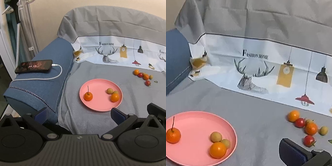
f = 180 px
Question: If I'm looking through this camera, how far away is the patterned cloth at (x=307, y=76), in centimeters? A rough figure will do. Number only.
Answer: 80

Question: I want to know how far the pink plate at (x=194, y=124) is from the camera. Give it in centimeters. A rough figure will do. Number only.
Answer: 49

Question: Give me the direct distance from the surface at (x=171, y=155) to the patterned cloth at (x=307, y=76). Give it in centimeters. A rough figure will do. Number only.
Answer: 64

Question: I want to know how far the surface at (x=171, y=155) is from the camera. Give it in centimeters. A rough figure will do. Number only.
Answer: 38

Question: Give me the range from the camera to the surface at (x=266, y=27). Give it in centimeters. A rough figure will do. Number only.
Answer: 78

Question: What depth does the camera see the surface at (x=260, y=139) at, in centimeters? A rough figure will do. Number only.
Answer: 49

